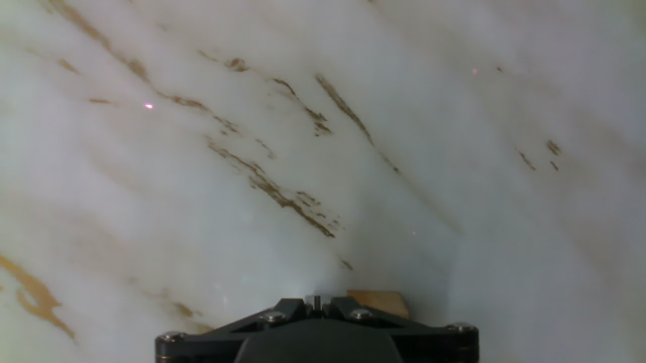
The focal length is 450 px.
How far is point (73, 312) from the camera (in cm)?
25.6
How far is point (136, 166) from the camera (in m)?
0.250
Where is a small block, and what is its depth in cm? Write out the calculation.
Position in the image: (382, 300)
Edge pixels: (350, 290), (407, 306)
Size in the image = √((407 - 350)² + (306 - 290)²) = 59 px
Actual size ≈ 3.3 cm
Depth = focal length × actual size / size in the image = 450 × 3.3 / 59 = 25.2 cm
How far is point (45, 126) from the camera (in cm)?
24.4
